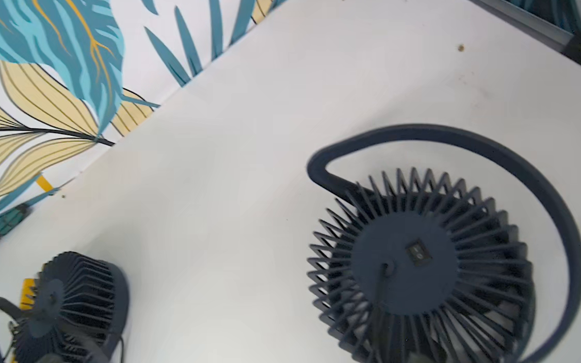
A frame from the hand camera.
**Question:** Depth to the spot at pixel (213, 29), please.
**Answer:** ~21.3 in.

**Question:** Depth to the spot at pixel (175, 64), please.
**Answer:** ~21.7 in.

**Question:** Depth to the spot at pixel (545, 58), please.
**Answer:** ~12.7 in.

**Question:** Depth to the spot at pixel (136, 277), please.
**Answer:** ~16.0 in.

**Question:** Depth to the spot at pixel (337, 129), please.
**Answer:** ~14.9 in.

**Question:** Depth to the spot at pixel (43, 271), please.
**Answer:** ~15.1 in.

